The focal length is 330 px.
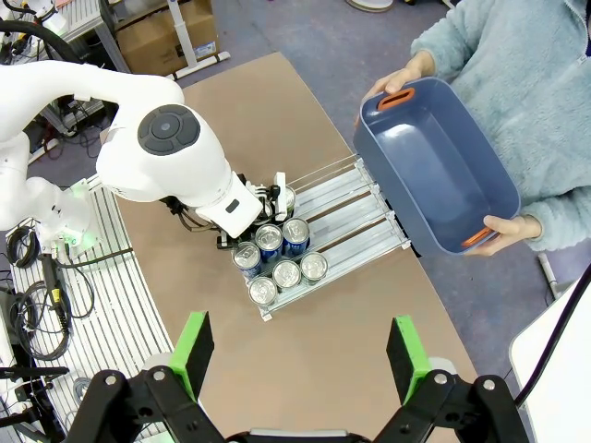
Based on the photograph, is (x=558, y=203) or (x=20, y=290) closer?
(x=558, y=203)

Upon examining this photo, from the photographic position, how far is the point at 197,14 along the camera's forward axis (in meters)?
1.62

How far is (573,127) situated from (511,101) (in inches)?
5.60

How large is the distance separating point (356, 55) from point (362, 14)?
485mm

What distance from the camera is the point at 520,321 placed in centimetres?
161.9

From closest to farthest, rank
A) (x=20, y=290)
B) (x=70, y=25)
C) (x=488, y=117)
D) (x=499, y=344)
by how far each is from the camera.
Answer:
(x=488, y=117)
(x=20, y=290)
(x=70, y=25)
(x=499, y=344)

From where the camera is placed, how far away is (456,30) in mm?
597

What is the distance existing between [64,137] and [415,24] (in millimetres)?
2678

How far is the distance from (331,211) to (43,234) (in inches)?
32.49

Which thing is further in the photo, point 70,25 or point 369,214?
point 70,25

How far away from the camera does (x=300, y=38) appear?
2.01m

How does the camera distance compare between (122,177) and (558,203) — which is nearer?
(122,177)

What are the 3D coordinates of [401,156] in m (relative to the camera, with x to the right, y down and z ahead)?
(0.222, -0.150, 0.653)

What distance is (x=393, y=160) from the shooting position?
65.2cm

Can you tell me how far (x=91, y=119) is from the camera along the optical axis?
1819mm

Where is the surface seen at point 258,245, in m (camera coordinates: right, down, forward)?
(-0.066, 0.031, 0.609)

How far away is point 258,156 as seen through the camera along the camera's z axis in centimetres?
81.7

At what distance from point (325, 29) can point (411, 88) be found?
1844mm

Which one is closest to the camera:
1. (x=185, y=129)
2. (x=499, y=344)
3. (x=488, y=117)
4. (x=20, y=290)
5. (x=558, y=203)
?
(x=185, y=129)

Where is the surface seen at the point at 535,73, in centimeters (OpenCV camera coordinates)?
(42.4, -27.4, 42.7)

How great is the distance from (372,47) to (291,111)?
1.58m

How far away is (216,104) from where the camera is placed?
85.7 centimetres

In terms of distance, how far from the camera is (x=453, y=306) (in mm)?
1628
